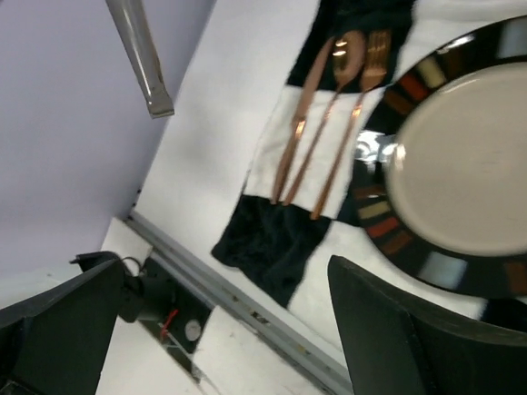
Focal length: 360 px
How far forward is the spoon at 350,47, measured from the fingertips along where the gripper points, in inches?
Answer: 12.5in
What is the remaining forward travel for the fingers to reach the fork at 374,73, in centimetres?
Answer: 28.7cm
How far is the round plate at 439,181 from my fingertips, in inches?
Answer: 9.7in
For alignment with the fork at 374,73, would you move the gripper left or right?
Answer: right
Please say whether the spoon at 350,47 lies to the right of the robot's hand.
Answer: yes
